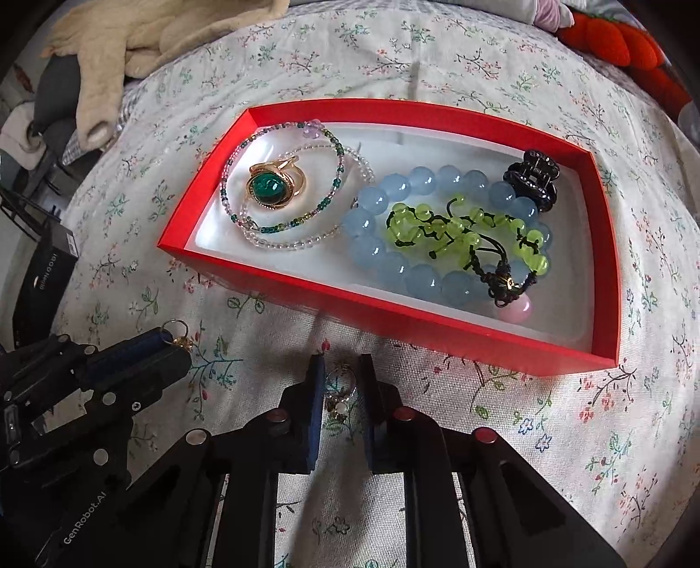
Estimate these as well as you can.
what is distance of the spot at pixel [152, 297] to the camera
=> 153 millimeters
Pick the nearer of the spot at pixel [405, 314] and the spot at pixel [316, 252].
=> The spot at pixel [405, 314]
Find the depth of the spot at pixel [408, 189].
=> 97 millimeters
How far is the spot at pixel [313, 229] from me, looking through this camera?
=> 107 millimeters
